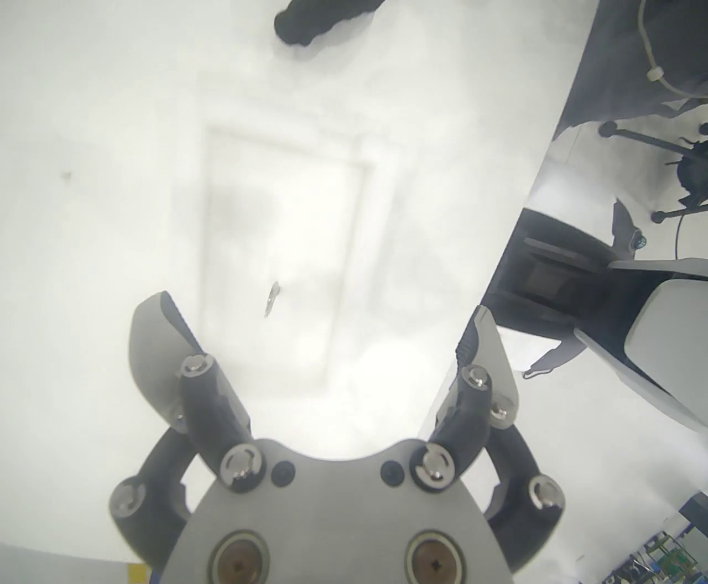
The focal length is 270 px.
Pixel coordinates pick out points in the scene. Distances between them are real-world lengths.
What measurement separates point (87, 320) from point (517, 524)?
32.7 centimetres

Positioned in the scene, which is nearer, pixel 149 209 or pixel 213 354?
pixel 149 209

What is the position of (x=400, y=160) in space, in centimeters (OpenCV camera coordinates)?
(5.1, -12.1, 23.9)

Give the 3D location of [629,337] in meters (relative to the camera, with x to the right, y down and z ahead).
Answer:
(0.460, 0.073, 0.392)

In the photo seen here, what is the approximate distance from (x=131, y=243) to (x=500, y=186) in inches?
13.86

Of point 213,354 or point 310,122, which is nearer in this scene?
point 310,122

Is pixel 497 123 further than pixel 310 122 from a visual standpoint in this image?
Yes

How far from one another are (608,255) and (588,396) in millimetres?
1320

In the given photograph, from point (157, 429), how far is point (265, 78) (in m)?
0.36

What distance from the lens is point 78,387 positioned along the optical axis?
0.809 feet

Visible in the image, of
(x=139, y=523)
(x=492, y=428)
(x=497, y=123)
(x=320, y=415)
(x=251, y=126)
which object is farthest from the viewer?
(x=320, y=415)

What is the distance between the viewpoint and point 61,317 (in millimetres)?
223

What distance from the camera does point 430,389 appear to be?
34.0 cm

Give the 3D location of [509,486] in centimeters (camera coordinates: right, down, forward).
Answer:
(4.9, 5.8, 7.4)

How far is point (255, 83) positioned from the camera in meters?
0.20

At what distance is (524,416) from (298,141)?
1866 millimetres

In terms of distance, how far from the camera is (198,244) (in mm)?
223

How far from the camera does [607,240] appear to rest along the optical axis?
2.303 feet

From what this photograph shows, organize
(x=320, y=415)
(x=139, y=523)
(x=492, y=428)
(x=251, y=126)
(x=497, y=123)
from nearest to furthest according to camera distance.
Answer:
(x=139, y=523), (x=492, y=428), (x=251, y=126), (x=497, y=123), (x=320, y=415)

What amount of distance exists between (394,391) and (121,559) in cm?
47.7

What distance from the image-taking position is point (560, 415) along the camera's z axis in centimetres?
154.6

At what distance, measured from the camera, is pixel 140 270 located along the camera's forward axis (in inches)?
8.78

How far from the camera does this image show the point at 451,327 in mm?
313
